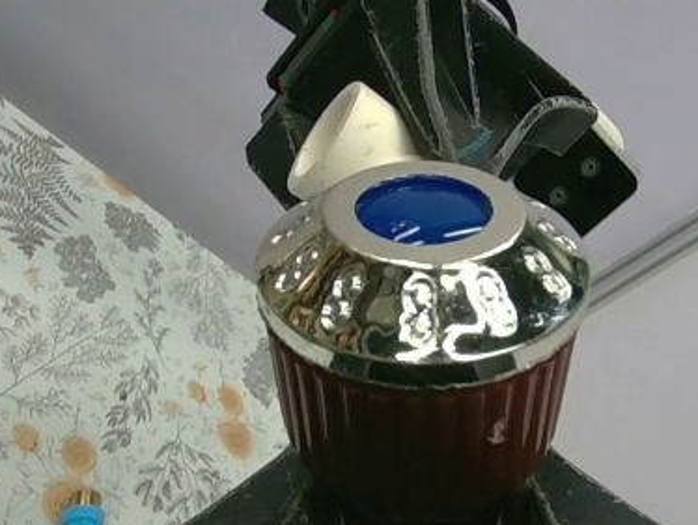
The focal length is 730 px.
closest between the surface at x=489, y=167 and the surface at x=155, y=335 = the surface at x=489, y=167
camera depth of the surface at x=209, y=126 = 79.3 cm
camera depth of the surface at x=456, y=363 = 7.0 cm
the surface at x=491, y=88 depth (from camera) = 24.0 cm
